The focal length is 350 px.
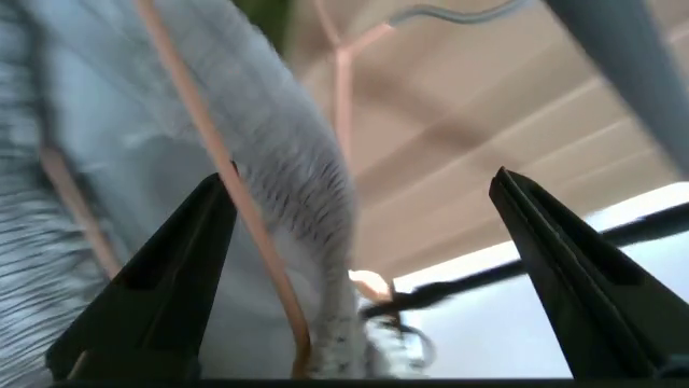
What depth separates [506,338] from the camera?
1.097m

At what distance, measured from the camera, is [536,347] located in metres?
1.019
